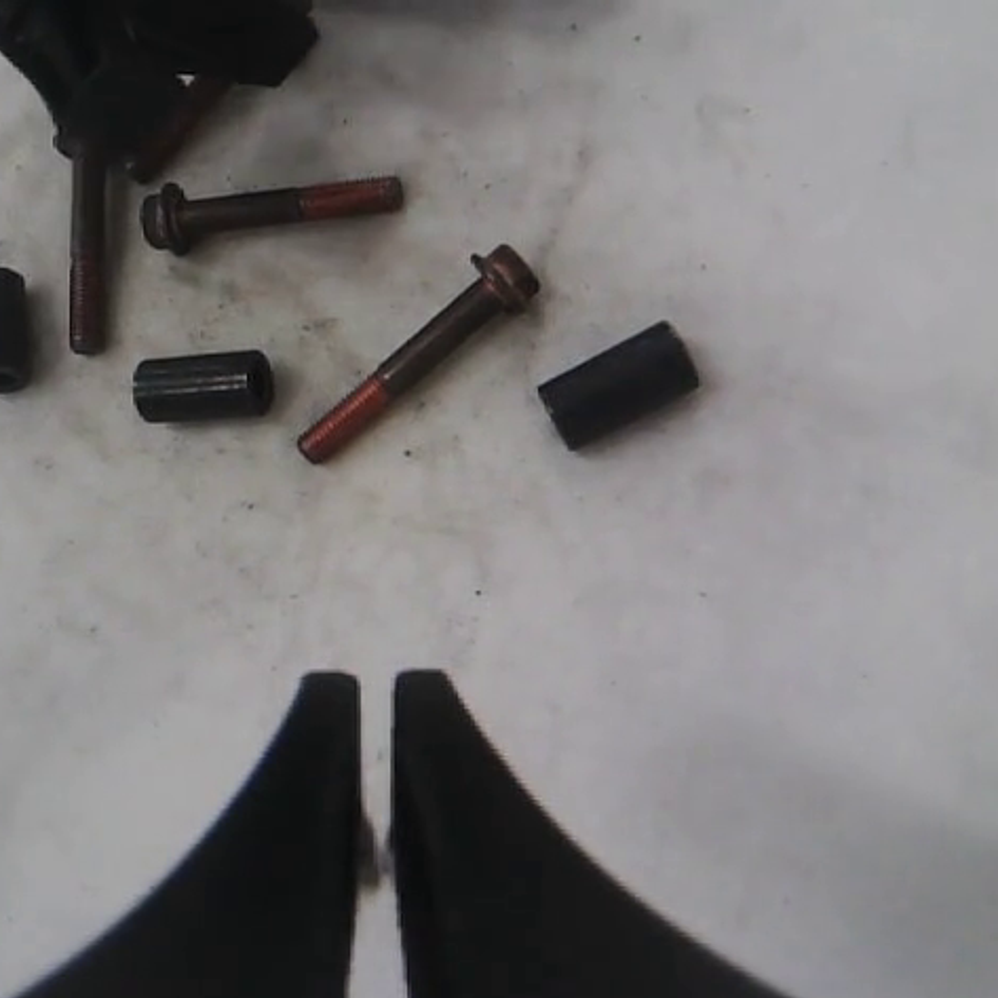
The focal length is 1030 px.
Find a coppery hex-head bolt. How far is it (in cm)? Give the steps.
Position in the image: (507, 285)
Edge pixels: (317, 463), (522, 259)
Size in the image = √((522 - 317)² + (463 - 259)²) = 289 px
True size ≈ 7.4 cm
Distance from the camera = focal length × true size / size in the image = 1030 × 7.4 / 289 = 26.4 cm
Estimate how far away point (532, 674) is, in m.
0.244
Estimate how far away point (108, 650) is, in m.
0.279
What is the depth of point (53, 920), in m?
0.264
